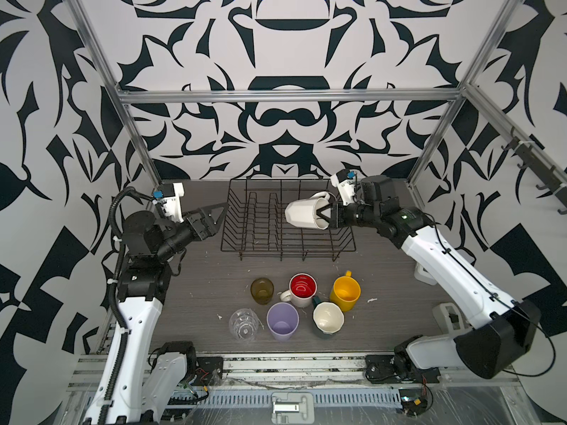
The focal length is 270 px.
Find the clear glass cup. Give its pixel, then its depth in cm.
(243, 323), 83.6 cm
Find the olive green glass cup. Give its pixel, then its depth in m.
(262, 290), 0.892 m
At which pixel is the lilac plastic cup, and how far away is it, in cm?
(283, 318), 73.3 cm
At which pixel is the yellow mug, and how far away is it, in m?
(345, 290), 0.882 m
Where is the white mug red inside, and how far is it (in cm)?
(303, 286), 89.7 cm
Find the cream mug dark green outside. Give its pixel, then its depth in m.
(328, 318), 0.842 m
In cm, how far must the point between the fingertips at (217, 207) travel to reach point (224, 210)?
5.6
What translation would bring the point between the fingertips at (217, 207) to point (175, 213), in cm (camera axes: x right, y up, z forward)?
-7.8, -1.4, -7.8
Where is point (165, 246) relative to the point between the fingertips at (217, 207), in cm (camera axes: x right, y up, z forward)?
-8.6, -8.4, -11.3
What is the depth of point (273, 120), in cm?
104.7
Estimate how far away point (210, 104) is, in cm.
99.5
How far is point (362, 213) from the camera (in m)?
0.636
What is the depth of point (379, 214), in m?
0.581
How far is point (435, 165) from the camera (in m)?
1.130
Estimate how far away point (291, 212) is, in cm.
75.5
